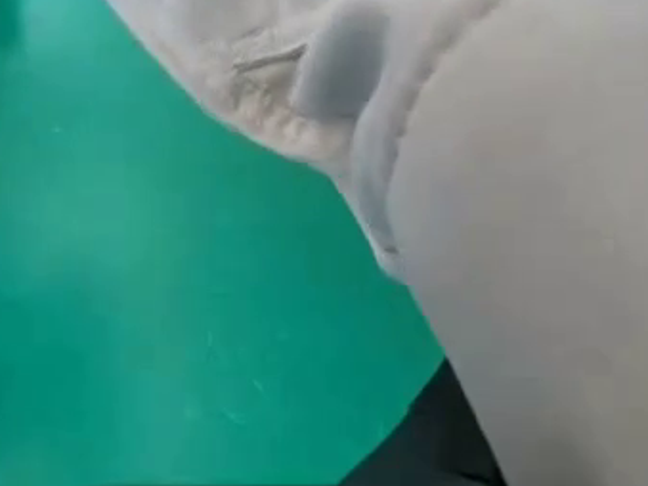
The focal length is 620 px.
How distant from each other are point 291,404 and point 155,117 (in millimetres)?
157

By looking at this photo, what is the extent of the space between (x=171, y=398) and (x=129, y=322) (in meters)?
0.04

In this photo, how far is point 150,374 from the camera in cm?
31.4

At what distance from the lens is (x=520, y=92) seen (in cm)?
6.2

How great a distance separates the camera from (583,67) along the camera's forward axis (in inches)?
2.33

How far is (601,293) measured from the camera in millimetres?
58

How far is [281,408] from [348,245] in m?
0.08

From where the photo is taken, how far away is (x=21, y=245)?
352 millimetres

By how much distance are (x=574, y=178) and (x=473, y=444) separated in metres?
0.03

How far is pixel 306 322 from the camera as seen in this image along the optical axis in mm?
285

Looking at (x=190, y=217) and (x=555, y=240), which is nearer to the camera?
(x=555, y=240)

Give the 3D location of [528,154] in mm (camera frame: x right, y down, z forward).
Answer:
(21, -9, 62)

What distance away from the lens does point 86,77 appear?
34.6 cm

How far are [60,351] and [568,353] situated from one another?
0.32 meters

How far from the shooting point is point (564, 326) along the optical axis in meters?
0.06

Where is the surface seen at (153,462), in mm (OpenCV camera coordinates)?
(-79, 104, 308)

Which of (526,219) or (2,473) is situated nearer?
(526,219)

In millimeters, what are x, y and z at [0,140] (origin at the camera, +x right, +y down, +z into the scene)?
(-169, -54, 365)

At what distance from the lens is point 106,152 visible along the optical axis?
0.34m

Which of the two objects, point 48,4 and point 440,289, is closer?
point 440,289

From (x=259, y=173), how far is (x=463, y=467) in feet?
0.83
